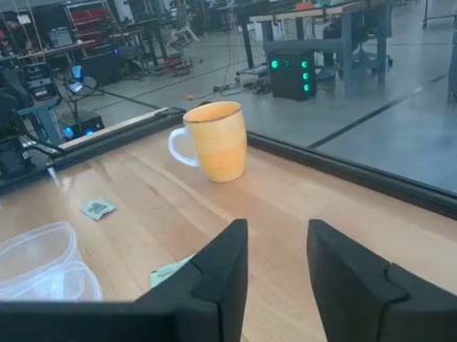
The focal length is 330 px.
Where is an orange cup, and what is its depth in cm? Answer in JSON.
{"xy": [215, 129], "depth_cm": 46.5}
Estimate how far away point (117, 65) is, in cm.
452.3
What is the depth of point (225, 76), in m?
4.423
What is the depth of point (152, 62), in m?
4.731
